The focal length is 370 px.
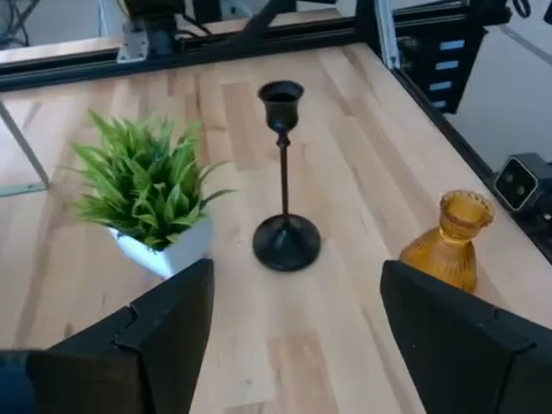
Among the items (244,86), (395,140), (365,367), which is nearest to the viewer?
(365,367)

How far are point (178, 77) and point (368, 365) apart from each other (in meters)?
0.529

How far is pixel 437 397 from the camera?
0.080 metres

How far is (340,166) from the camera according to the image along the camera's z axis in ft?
1.515

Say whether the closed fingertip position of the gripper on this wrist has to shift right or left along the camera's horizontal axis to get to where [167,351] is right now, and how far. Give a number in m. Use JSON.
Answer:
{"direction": "left", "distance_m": 0.027}

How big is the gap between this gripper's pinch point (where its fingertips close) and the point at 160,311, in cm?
4.8

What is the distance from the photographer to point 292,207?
1.370 ft

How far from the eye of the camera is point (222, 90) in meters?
0.592

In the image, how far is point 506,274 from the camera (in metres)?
0.352

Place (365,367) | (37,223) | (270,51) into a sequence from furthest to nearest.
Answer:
(270,51), (37,223), (365,367)

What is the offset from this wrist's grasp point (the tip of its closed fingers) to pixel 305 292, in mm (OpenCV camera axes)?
(20, 59, 235)

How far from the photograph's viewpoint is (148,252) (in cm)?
30.7

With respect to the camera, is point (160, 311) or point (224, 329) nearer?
point (160, 311)

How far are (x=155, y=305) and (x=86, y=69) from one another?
0.673 meters

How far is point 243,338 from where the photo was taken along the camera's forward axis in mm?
317

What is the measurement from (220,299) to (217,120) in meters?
0.287

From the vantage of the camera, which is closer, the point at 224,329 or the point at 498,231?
the point at 224,329

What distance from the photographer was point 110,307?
340mm

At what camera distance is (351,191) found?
432 mm

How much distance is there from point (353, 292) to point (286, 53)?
48.0 centimetres

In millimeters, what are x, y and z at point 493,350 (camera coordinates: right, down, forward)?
(37, 24, 63)

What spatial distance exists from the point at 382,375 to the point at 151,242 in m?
0.208

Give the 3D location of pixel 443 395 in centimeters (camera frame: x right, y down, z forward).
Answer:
(3.5, 3.9, 7.8)

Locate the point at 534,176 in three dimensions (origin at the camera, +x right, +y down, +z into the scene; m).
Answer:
(0.243, -0.029, 0.355)

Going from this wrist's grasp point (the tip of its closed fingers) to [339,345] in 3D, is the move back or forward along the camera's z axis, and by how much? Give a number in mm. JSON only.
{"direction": "forward", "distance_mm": 201}

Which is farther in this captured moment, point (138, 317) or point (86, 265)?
point (86, 265)

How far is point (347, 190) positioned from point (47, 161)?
395 mm
